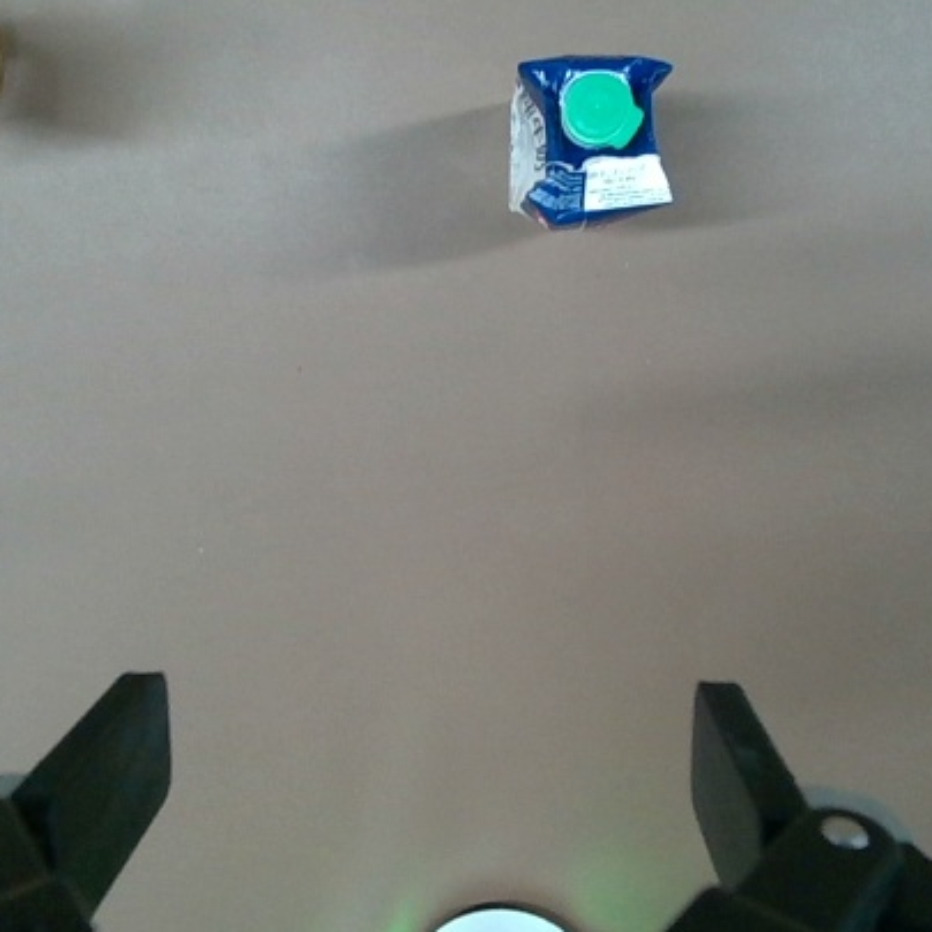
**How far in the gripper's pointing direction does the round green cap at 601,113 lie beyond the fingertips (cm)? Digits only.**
23.5

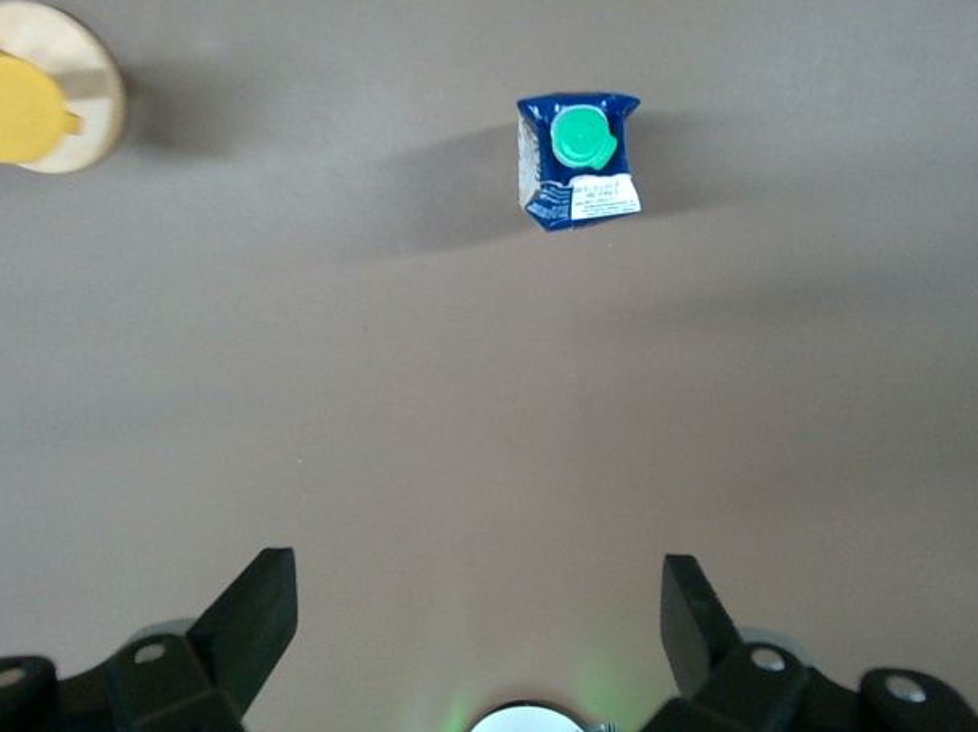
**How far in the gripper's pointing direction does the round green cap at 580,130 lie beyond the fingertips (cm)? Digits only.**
18.3

